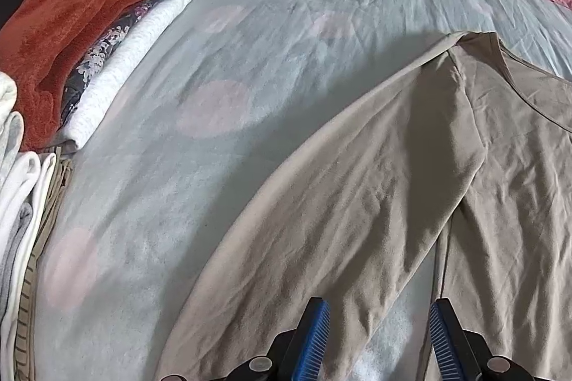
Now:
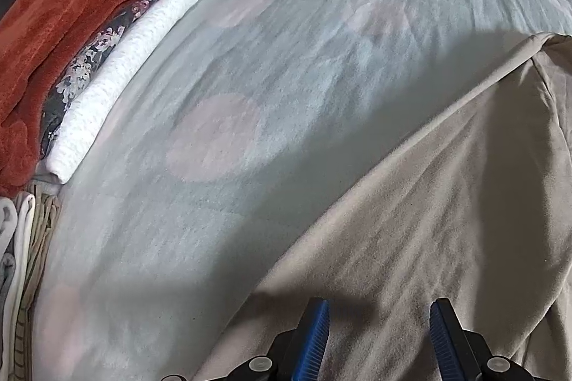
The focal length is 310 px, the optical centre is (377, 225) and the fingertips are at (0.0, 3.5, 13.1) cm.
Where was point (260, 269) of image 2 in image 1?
[257, 186]
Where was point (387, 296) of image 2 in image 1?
[345, 196]
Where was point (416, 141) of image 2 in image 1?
[359, 106]
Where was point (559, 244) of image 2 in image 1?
[463, 162]
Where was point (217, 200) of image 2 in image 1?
[222, 148]
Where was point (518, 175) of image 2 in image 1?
[432, 124]
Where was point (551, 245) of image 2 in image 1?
[457, 162]
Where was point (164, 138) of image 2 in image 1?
[173, 112]
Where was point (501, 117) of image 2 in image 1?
[421, 90]
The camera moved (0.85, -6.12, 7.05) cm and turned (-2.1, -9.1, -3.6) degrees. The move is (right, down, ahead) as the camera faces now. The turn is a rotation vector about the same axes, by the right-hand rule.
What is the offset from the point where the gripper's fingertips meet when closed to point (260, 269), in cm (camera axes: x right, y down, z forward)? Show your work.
Match in image 1: (257, 186)
Lens distortion: small
Corrected for the turn = (257, 186) rotated by (2.1, 9.1, 3.6) degrees = (313, 171)
Shift in y = 171 − 269 = -98 px
Pixels from centre = 171 − 225 = -54 px
Depth = (focal length × move down − pixels from centre × move ahead) / shift = (310 × (-6.12) − (-54) × 7.05) / (-98) = (-1897.2 − (-380.7)) / (-98) = -1516.5 / (-98) = 15.5 cm
Right of the camera ≈ -6.2 cm
Down from the camera ≈ 2.3 cm
From the fingertips = (right, down, depth) − fingertips = (-6.2, 2.3, 15.5) − (0.0, 3.5, 13.1) = (-6.2, -1.2, 2.4) cm
Would the fingertips close on that exact spot? no
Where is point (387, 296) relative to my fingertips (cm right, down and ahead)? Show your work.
Match in image 1: (345, 196)
Lens distortion: small
Corrected for the turn = (345, 196) rotated by (2.1, 9.1, 3.6) degrees = (397, 184)
Shift in y = 184 − 296 = -112 px
Pixels from centre = 184 − 225 = -41 px
Depth = (focal length × move down − pixels from centre × move ahead) / shift = (310 × (-6.12) − (-41) × 7.05) / (-112) = (-1897.2 − (-289.05)) / (-112) = -1608.15 / (-112) = 14.4 cm
Right of the camera = (x − centre x) × depth / focal length = (387 − 377) × 14.4 / 310 = 0.5 cm
Down from the camera = (y − centre y) × depth / focal length = (296 − 225) × 14.4 / 310 = 3.3 cm
From the fingertips = (right, down, depth) − fingertips = (0.5, 3.3, 14.4) − (0.0, 3.5, 13.1) = (0.5, -0.2, 1.3) cm
Would the fingertips close on that exact spot? maybe
